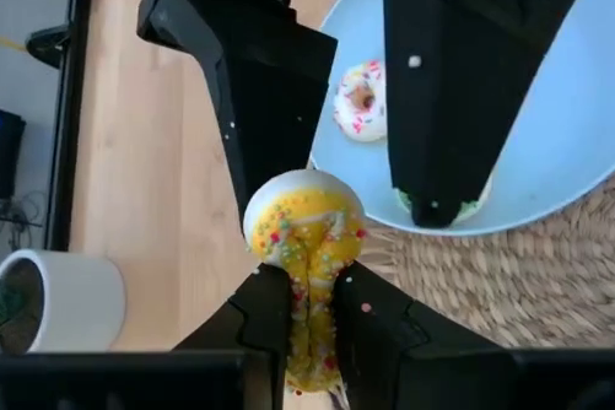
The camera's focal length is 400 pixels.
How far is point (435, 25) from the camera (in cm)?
6.4
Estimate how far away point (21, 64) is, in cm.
242.2
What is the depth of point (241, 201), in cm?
11.0
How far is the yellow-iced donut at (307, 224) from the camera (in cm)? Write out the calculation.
True size ≈ 5.1 cm
Opposite edges: (287, 385), (311, 169)
Size in the image = √((311 − 287)² + (385 − 169)²) = 217 px
Depth = focal length × true size / size in the image = 400 × 5.1 / 217 = 9.4 cm
